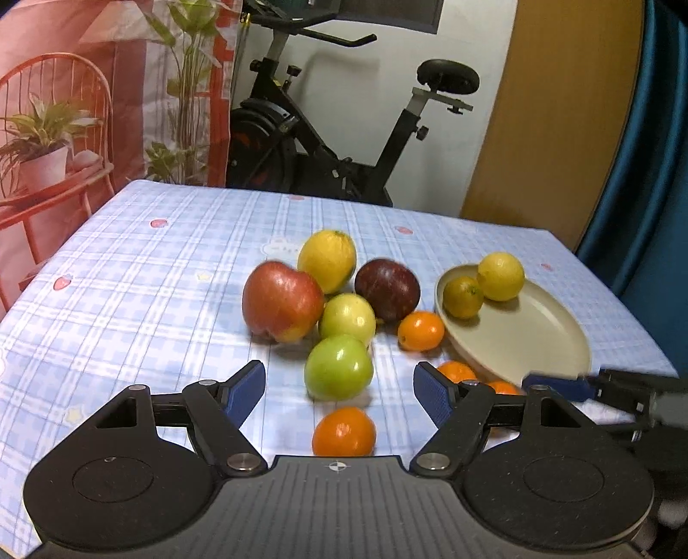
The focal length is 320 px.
Operator: How far does the point at (346, 72) lie from the point of view of this shot (cm)?
Robot: 102.8 cm from the camera.
Operator: Give me the direct distance from the point at (247, 152) to the point at (572, 256). [cm]
Robot: Looks like 108.5 cm.
Operator: In this picture, how far from the camera is the point at (170, 69) (cm)?
Robot: It's roughly 60.6 cm from the lens.
Operator: please estimate depth for the point at (597, 181)
[cm]
Robot: Roughly 47.8 cm.
Operator: For this image, determine the depth of the point at (109, 148). [cm]
Robot: 56.5 cm from the camera.
Operator: From where this photo was taken, how far away is the point at (247, 152) (cm)?
Robot: 107.1 cm.
Operator: How far back from the lens is the point at (572, 256) (cm)?
Robot: 51.0 cm from the camera.
Operator: What is the distance between the camera and the point at (299, 167) (cm)?
Robot: 109.9 cm from the camera.
